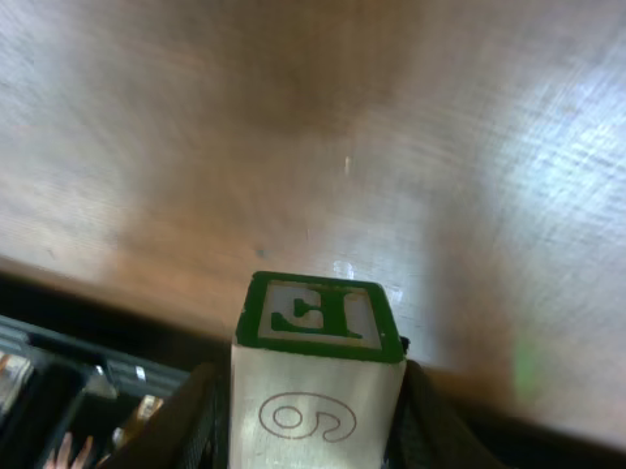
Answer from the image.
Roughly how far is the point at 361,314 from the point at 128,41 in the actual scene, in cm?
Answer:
8.5 cm
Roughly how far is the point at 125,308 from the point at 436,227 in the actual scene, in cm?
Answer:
15.6 cm
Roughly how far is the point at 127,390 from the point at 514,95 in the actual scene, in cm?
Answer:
23.4 cm
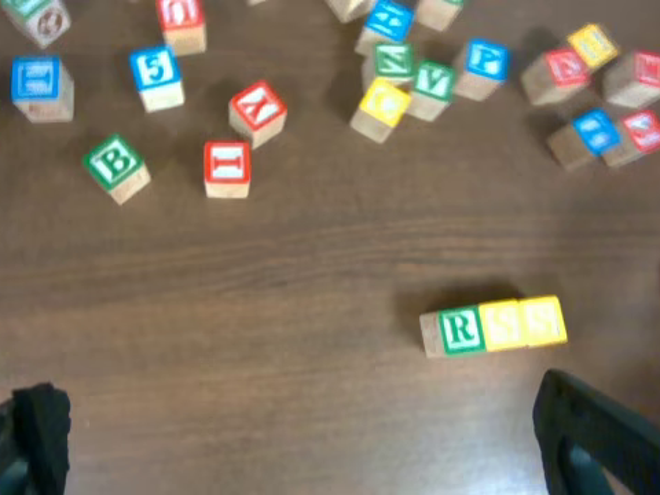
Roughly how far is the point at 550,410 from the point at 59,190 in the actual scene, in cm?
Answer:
32.0 cm
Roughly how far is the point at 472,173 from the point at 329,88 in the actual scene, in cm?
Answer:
13.3 cm
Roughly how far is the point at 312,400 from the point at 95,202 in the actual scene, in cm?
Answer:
20.6 cm
